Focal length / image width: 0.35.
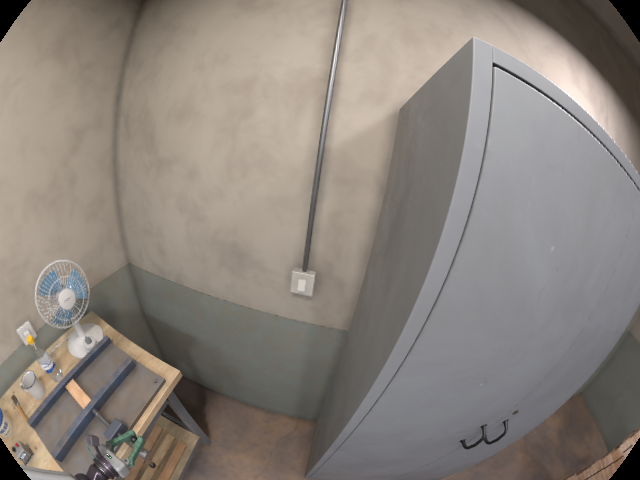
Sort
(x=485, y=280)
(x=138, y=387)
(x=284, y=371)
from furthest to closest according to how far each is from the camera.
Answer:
(x=284, y=371), (x=138, y=387), (x=485, y=280)

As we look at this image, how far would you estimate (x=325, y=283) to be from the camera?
78.0cm

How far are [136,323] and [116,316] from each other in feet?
0.616

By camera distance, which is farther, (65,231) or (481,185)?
(65,231)

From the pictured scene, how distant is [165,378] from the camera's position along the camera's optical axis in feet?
1.852

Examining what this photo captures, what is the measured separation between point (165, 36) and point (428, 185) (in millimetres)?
1115

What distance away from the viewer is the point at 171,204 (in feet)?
2.522

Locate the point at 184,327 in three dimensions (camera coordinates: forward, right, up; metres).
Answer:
(1.044, -0.757, -0.489)

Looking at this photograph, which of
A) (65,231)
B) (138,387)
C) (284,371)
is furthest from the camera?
(284,371)

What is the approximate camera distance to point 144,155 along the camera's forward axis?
0.708 m

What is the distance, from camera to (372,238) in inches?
27.28

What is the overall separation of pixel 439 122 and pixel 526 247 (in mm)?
187

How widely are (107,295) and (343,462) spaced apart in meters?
1.337

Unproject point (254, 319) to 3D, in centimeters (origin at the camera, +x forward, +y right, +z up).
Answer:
(90.3, -28.1, -34.1)

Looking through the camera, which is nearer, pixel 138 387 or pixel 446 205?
pixel 446 205

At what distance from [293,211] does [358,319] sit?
0.387 meters

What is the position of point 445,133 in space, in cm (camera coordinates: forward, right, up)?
(21.3, 14.4, 12.3)

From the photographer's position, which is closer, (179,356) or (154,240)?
(154,240)

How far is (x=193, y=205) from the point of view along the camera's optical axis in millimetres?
753

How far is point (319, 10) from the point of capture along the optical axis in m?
0.441

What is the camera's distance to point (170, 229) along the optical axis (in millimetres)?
814

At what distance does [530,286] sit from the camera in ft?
0.664

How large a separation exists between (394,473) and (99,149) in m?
1.991
